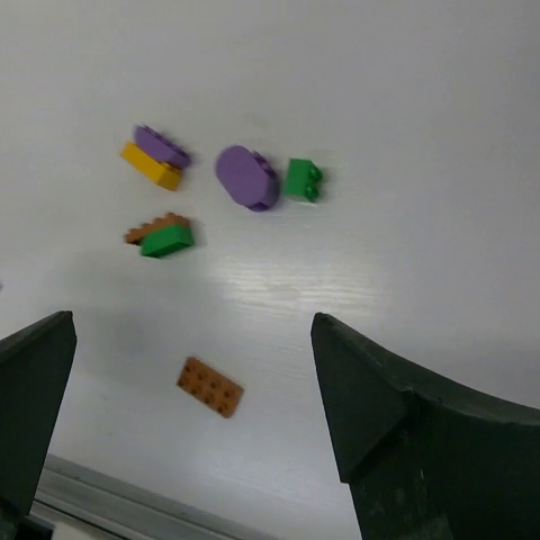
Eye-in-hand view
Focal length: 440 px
For a grab at the centre of this view, which way would the grab be too far relative to the green brick @ (172, 239), left or right?
Answer:
Right
Because of the green brick @ (172, 239), which side of the frame is the risky lane, left or right?
Answer:
Left
